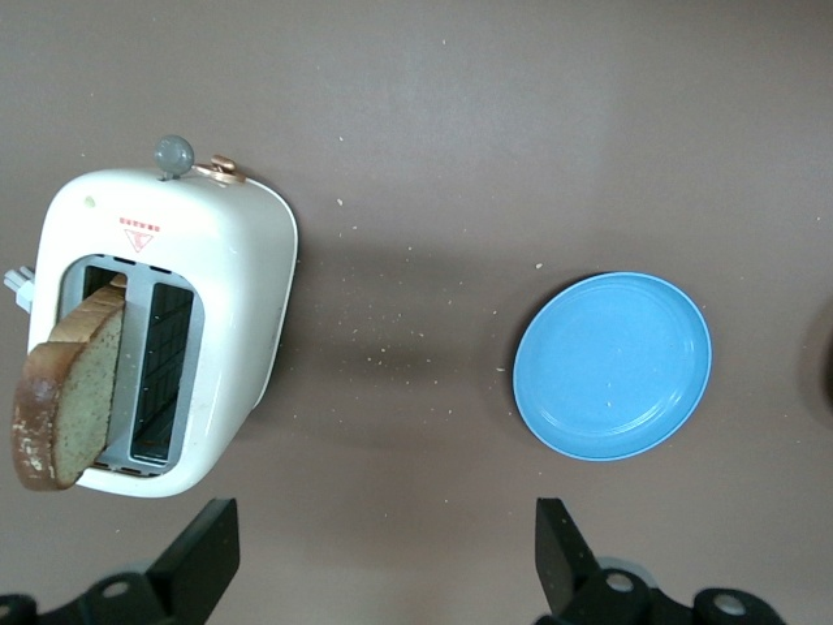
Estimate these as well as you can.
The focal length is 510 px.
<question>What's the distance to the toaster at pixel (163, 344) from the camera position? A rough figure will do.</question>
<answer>~36 centimeters.</answer>
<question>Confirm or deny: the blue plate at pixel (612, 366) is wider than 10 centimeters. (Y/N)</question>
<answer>Y.</answer>
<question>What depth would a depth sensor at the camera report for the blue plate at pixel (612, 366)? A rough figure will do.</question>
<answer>~51 centimeters.</answer>
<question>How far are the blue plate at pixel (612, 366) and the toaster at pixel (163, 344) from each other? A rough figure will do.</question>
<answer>~41 centimeters.</answer>
